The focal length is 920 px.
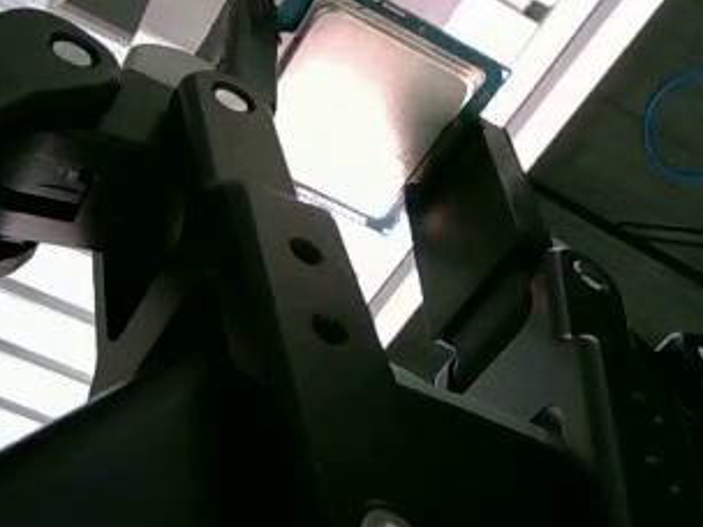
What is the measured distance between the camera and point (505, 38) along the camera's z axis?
0.372 metres

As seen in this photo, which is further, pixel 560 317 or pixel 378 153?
pixel 378 153

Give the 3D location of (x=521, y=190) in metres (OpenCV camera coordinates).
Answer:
(0.026, -0.011, 0.142)

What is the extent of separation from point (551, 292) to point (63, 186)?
6.2 cm

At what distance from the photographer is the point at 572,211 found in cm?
142.4

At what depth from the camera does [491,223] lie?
0.452 ft

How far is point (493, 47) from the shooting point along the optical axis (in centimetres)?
37.4

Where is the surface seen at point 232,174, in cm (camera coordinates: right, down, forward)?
(-1.3, -1.0, 9.7)

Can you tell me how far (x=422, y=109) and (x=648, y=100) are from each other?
1.292 meters

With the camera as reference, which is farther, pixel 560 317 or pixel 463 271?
pixel 463 271

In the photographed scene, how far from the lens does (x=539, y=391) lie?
10.8 cm

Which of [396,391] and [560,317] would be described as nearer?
[396,391]

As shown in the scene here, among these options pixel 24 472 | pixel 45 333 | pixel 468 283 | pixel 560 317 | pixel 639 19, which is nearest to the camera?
pixel 24 472

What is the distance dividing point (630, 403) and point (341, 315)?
0.034 metres

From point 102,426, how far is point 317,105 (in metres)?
0.085

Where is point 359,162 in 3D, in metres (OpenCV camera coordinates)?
(0.001, -0.017, 0.154)

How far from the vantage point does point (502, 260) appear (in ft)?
0.433

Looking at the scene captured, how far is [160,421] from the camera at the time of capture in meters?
0.075

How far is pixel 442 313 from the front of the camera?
0.140 m

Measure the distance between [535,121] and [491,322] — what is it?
277 mm

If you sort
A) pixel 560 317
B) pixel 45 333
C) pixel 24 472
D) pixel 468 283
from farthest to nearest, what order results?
1. pixel 45 333
2. pixel 468 283
3. pixel 560 317
4. pixel 24 472

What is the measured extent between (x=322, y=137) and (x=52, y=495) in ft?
0.309

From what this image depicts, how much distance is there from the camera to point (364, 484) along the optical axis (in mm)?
71
